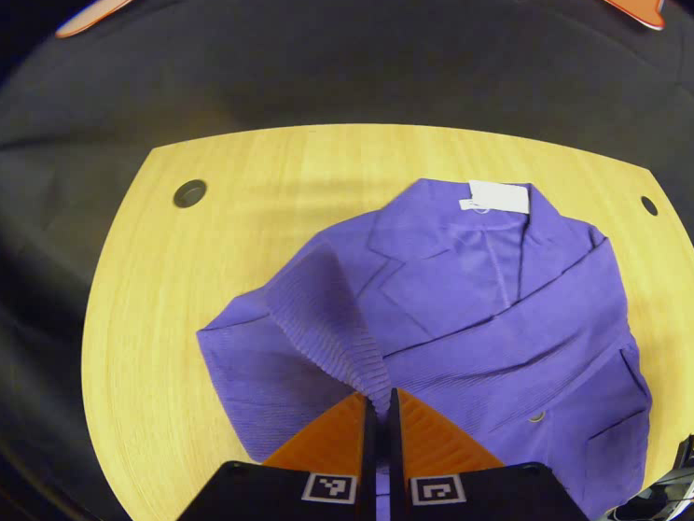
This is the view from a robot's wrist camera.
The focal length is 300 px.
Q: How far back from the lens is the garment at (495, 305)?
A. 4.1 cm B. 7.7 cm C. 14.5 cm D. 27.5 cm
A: D
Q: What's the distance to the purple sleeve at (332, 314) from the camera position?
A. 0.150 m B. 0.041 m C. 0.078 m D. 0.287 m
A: A
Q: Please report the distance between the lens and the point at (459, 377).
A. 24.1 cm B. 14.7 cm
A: A
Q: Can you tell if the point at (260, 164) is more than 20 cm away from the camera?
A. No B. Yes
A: B
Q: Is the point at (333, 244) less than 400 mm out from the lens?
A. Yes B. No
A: A
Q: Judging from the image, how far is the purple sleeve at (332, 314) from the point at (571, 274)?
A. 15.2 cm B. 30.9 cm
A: B
